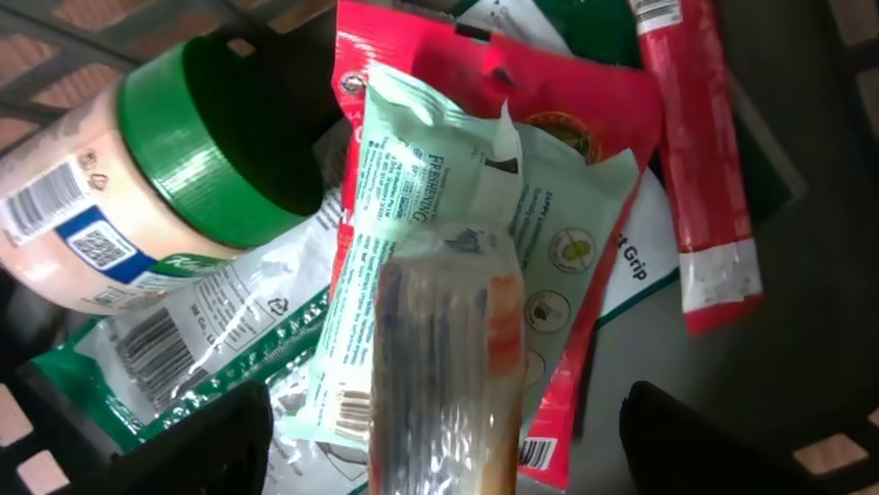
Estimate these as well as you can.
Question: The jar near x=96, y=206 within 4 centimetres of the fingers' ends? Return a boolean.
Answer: false

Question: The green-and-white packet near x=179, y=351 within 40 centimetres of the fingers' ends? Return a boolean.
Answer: true

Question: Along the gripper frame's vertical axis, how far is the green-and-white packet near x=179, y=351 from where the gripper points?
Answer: 5.1 centimetres down

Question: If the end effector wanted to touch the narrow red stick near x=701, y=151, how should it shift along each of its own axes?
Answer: 9.4 centimetres right, then 3.3 centimetres up, then 9.0 centimetres forward

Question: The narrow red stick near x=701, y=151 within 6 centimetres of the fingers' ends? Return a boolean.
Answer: false

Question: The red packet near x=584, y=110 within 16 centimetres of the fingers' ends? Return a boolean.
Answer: true

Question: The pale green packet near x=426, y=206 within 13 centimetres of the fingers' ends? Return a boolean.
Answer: true

